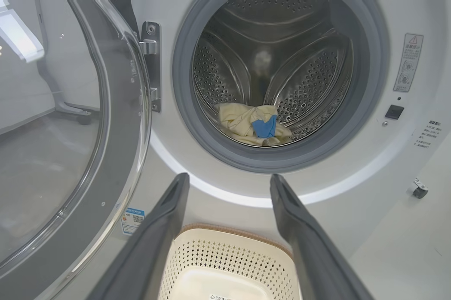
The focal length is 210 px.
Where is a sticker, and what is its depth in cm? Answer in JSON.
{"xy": [413, 39], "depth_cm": 27.3}
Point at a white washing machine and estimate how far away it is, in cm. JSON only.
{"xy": [94, 82], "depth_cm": 21.9}
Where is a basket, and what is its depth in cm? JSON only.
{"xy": [230, 271], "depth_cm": 52.3}
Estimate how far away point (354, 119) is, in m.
0.340
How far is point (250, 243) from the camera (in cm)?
48.4
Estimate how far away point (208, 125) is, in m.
0.407
